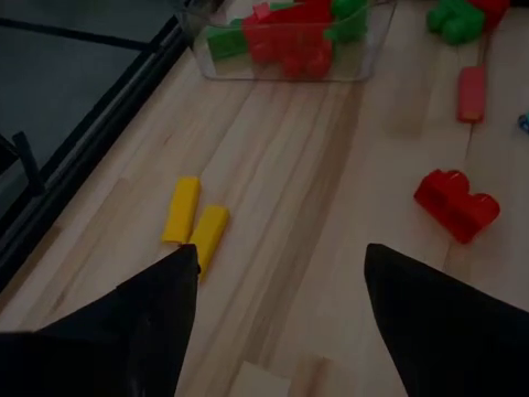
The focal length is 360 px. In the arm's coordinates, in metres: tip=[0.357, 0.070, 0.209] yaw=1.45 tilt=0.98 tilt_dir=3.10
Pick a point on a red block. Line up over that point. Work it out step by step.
Red block: at (464, 211)
Where the gripper would land: (299, 382)
Offset right in the picture: about 0.148 m
Offset up in the picture: about 0.121 m
Picture right, in the arm's axes = (cos(yaw), sin(yaw)) = (cos(1.45), sin(1.45)) = (0.121, 0.993)
Picture up, in the arm's axes = (-sin(yaw), cos(yaw)) = (-0.993, 0.121)
Move = offset right * picture right + offset up * picture up = 0.148 * (0.121, 0.993) + 0.121 * (-0.993, 0.121) = (-0.102, 0.162) m
New position = tip + move = (0.357, 0.070) + (-0.102, 0.162) = (0.255, 0.232) m
Length of the move = sqrt((-0.102)^2 + 0.162^2) = 0.191 m
Lined up to begin with (within 0.02 m)? 0.191 >= 0.02, so no
